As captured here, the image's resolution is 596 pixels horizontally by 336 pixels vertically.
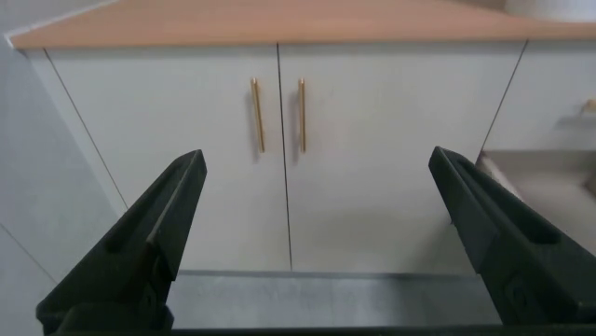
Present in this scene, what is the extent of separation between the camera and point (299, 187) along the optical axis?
27.47 inches

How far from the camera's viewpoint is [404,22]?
50.6cm

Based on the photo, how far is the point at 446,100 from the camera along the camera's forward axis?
0.55 metres

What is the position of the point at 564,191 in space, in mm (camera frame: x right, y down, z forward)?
(654, 48, 725)

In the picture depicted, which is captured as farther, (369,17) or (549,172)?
(549,172)

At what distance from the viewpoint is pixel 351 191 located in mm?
702

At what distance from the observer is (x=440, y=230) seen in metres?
0.78

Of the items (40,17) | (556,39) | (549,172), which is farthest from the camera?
(549,172)

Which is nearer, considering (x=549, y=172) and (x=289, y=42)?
(x=289, y=42)

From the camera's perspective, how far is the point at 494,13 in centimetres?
54.9

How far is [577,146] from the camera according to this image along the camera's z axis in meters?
0.61

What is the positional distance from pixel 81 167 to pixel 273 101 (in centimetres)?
44.8

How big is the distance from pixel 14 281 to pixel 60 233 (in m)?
0.11

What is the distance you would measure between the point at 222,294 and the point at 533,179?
3.147ft

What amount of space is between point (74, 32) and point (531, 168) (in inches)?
39.50

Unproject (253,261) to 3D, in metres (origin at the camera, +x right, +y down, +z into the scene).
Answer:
(-0.127, 0.266, 0.896)

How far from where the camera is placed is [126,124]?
598 millimetres

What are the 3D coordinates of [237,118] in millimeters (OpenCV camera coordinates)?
(-113, -103, 582)

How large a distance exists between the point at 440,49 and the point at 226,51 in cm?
35.1

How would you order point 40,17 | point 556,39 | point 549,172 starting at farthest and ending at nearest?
point 549,172
point 40,17
point 556,39

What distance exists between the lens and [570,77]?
51.6cm

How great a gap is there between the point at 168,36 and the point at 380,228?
63.3 cm

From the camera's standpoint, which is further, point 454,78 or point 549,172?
point 549,172
